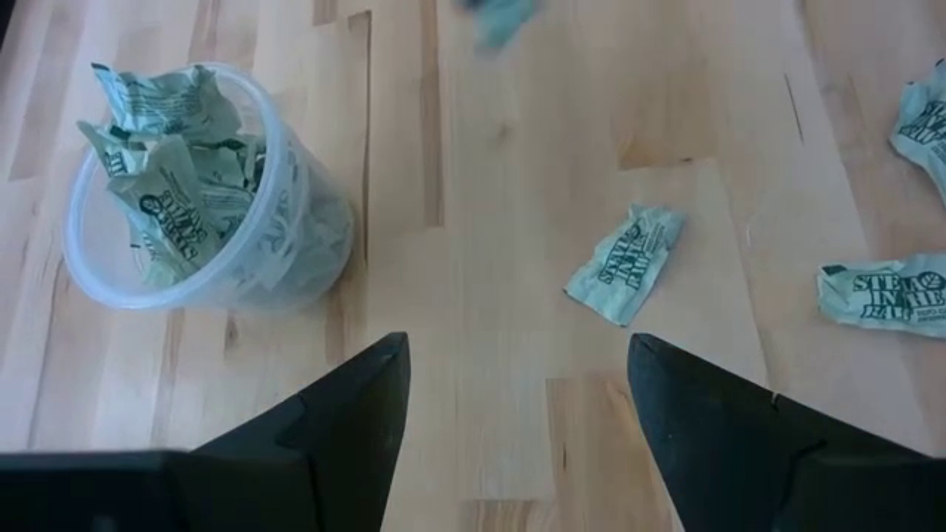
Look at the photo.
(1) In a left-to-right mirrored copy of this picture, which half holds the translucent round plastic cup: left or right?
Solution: right
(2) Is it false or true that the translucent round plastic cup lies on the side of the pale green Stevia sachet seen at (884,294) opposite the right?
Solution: true
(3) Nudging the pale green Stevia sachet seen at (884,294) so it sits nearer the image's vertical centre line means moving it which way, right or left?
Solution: left
